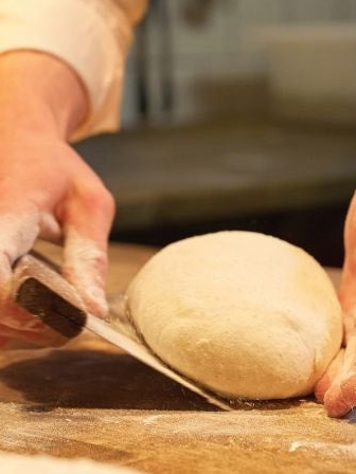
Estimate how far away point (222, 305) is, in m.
0.955
